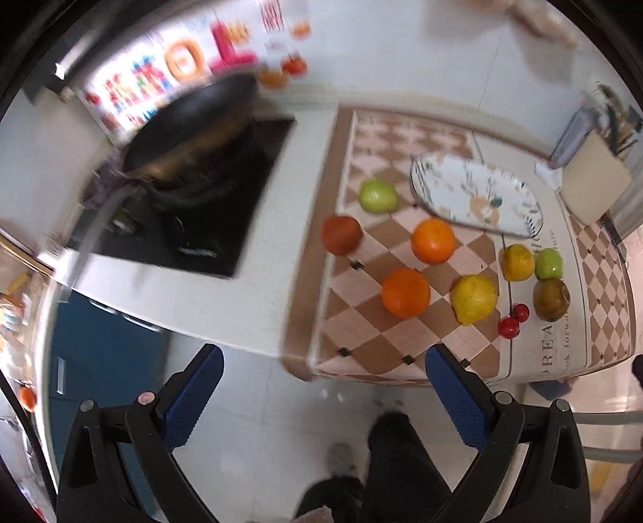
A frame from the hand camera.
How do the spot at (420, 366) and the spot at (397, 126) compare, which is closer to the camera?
The spot at (420, 366), I think.
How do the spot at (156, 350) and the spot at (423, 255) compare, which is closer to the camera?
The spot at (423, 255), I think.
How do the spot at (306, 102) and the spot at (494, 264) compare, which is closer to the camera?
The spot at (494, 264), I think.
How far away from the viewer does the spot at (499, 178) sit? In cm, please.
Roughly 36.2 centimeters.
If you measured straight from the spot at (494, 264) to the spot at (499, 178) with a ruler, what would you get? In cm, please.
They're about 19.0 centimeters apart.
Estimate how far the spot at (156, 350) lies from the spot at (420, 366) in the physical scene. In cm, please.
About 118.7 centimeters apart.
